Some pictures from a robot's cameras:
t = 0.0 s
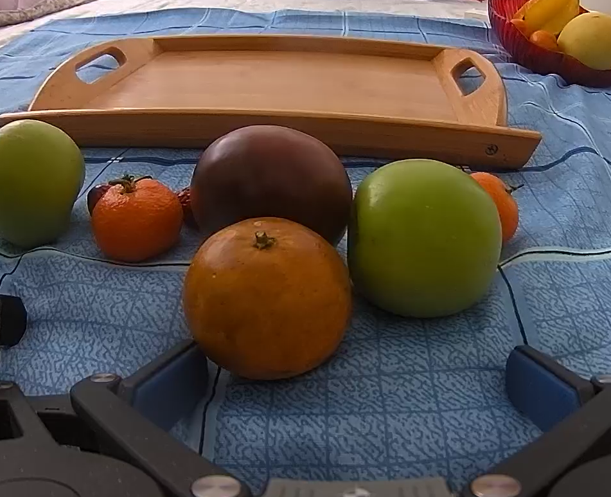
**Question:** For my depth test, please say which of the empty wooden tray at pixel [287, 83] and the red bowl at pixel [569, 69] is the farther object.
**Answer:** The red bowl

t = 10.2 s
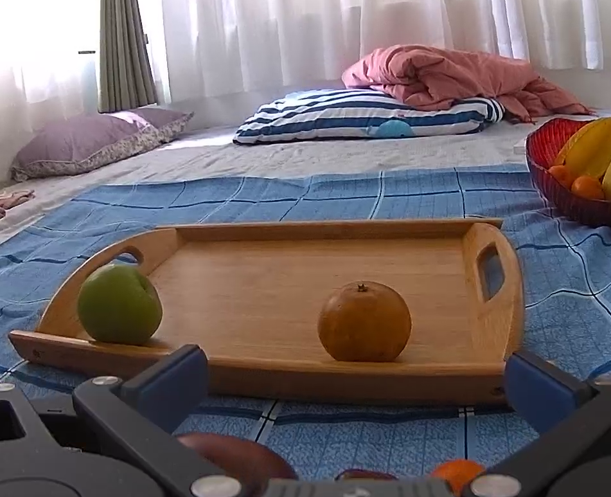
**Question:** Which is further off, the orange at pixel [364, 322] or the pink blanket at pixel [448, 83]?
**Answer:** The pink blanket

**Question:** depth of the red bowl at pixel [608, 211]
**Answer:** 43.4 cm

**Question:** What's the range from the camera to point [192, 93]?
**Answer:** 185.0 cm

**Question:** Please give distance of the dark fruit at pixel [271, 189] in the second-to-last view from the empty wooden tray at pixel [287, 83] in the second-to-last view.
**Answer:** 25.1 cm

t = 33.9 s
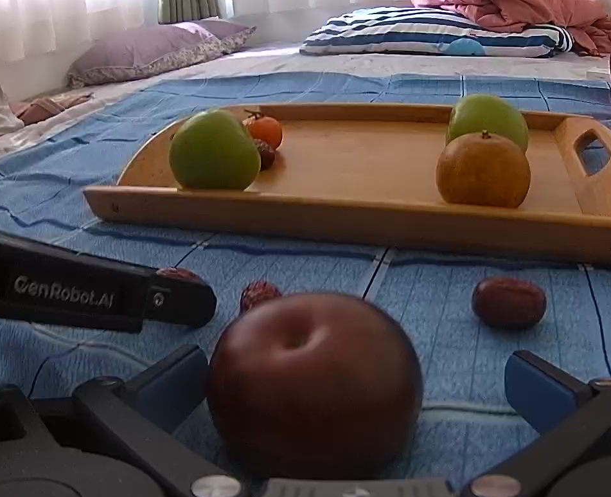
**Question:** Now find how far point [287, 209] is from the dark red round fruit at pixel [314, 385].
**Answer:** 17.4 cm

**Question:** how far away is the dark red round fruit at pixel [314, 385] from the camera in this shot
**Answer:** 10.8 cm

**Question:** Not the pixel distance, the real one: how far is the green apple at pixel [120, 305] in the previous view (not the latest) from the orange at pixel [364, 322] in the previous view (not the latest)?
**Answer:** 16.3 cm

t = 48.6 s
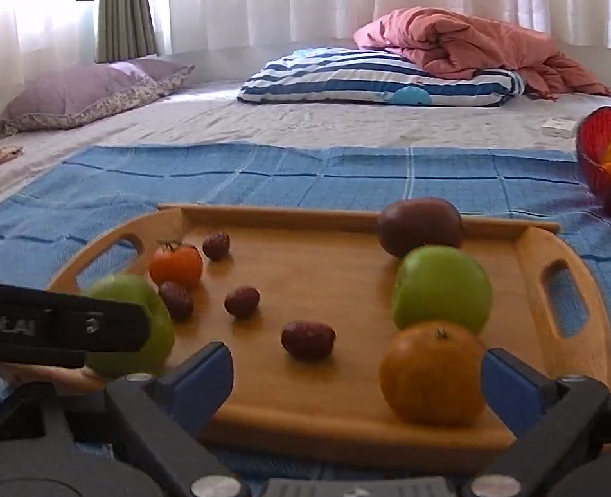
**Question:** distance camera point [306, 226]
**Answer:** 43.3 cm

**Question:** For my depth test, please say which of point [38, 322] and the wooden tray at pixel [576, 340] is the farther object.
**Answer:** The wooden tray at pixel [576, 340]

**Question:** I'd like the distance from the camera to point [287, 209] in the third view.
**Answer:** 27.3 cm

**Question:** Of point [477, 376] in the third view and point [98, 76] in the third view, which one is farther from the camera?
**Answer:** Point [98, 76] in the third view

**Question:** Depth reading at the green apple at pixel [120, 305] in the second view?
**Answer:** 30.4 cm

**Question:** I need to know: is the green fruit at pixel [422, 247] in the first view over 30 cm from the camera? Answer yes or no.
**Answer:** No

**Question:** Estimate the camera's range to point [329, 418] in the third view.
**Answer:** 10.5 cm

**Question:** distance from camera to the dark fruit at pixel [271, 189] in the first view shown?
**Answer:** 17.0 cm

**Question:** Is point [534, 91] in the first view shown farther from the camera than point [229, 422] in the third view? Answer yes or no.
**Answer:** Yes

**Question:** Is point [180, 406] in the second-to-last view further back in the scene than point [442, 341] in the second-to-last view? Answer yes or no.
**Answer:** No

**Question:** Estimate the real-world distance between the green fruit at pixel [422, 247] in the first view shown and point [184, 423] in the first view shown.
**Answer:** 9.2 cm

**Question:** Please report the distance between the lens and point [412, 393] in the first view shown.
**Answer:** 14.1 cm

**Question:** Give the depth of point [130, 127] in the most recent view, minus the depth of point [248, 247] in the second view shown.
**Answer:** 57.5 cm

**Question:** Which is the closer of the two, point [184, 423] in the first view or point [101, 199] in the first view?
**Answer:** Point [184, 423] in the first view

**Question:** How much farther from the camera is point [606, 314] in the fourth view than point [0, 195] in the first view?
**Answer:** 4.6 cm

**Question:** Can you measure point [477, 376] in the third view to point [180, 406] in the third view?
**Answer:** 10.7 cm

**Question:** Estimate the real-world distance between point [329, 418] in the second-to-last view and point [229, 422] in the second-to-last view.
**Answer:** 2.7 cm

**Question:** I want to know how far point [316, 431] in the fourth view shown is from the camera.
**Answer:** 20.2 cm

